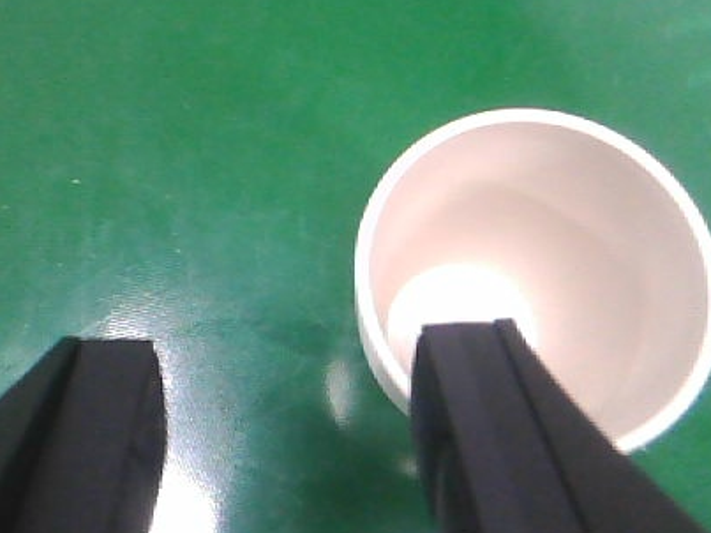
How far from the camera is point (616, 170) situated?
0.698 feet

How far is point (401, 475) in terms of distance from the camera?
0.956 feet

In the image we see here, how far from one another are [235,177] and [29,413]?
0.225m

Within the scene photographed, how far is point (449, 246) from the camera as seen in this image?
28.2 cm

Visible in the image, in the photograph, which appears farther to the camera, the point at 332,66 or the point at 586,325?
the point at 332,66

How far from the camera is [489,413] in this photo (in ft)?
0.312

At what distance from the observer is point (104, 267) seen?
300 millimetres

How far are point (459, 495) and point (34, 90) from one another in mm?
272

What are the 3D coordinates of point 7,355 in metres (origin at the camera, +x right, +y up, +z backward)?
(-0.116, -0.030, -0.291)

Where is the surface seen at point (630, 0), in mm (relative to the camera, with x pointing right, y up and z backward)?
(104, 101, -333)

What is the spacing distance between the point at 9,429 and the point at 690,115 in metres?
0.290

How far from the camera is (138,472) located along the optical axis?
95 mm

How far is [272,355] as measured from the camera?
0.976ft

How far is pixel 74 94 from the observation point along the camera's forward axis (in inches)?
12.39

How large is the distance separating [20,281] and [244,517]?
0.109m

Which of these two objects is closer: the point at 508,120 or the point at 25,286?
the point at 508,120

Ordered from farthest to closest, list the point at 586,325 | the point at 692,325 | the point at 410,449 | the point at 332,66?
the point at 332,66 > the point at 410,449 > the point at 586,325 > the point at 692,325

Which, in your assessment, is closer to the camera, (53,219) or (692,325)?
(692,325)

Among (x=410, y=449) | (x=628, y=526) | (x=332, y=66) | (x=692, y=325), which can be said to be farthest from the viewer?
(x=332, y=66)

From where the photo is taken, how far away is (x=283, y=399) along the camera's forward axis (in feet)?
0.966

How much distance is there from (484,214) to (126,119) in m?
0.139

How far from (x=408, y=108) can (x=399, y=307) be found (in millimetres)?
75

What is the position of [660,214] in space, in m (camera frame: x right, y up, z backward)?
(0.070, 0.013, -0.209)
